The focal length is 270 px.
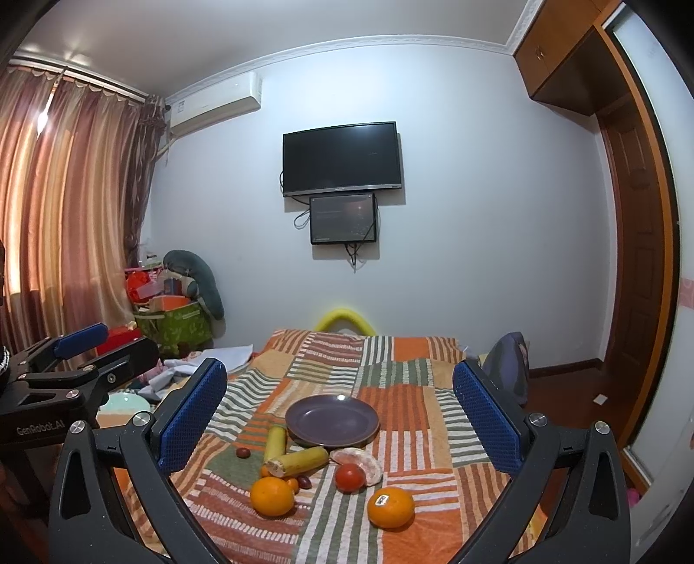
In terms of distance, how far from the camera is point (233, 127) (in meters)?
1.65

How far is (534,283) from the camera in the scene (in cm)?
141.3

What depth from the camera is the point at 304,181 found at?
60.49 inches

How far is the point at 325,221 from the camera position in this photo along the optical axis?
60.66 inches

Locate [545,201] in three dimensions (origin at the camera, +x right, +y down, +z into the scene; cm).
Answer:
(135.3, -56.3, 131.5)

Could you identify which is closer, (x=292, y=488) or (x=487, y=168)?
(x=292, y=488)

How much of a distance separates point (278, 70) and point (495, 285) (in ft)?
7.15

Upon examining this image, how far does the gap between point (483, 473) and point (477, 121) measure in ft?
6.03

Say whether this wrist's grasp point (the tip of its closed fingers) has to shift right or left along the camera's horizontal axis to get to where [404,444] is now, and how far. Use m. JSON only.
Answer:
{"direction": "right", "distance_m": 0.122}

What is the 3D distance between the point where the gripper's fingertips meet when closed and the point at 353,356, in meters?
0.74

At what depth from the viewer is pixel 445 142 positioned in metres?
1.40

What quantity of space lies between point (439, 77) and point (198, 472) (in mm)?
2208

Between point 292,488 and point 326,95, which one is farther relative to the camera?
point 326,95

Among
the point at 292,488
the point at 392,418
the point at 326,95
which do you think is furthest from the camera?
the point at 326,95

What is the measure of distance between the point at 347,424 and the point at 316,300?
1.22m

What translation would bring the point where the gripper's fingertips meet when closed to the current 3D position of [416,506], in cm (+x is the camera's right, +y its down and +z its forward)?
(11.3, 28.8, 15.8)

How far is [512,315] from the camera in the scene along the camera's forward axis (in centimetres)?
147.4

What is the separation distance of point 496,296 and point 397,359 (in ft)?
3.57

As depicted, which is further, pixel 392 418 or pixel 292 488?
pixel 392 418

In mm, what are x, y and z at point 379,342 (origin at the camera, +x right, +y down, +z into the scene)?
(137, 189, 904)

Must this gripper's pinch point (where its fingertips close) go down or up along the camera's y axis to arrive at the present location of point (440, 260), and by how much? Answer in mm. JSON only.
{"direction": "up", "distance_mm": 195}

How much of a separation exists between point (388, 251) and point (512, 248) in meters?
0.80

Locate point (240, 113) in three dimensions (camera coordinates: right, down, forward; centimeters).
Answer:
(-74.4, -131.9, 161.9)

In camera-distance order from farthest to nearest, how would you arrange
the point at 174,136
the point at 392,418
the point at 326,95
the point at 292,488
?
the point at 174,136 → the point at 326,95 → the point at 392,418 → the point at 292,488

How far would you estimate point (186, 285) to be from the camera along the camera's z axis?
1.64 metres

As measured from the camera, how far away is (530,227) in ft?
4.49

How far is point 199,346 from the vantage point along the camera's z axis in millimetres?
1734
